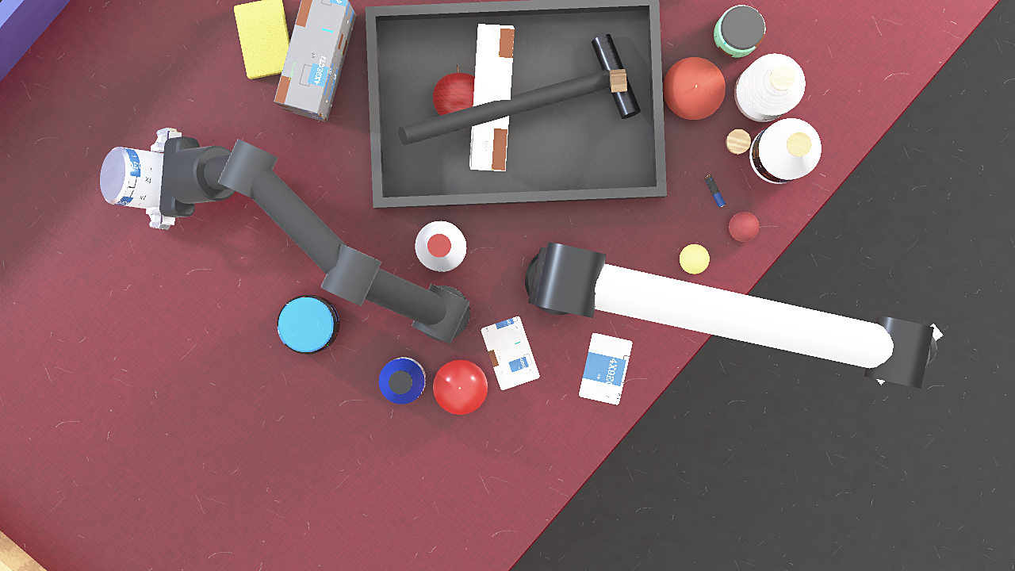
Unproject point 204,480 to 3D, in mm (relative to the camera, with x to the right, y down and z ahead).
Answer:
(-398, 256, 4137)

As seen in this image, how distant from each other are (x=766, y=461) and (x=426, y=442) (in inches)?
34.53

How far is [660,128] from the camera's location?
4.06m

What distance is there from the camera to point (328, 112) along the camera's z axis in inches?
161.96

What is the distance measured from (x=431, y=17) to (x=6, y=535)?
881 mm

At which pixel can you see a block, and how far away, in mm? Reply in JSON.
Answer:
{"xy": [618, 81], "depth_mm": 4074}

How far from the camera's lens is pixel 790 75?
3.84 meters

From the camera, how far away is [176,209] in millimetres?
3974

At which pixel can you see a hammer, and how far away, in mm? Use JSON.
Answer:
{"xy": [531, 99], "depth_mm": 4051}

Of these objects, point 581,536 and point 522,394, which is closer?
point 522,394

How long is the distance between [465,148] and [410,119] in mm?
83

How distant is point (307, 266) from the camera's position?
4138mm

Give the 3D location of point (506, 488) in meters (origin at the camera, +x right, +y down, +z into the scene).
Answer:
(-0.002, 0.267, 4.137)

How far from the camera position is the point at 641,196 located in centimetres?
406.3

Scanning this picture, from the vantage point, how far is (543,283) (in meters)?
3.54

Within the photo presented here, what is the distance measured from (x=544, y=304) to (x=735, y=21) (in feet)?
2.15

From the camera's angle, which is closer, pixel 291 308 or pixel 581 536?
pixel 291 308

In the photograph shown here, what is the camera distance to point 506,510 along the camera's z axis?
13.573ft
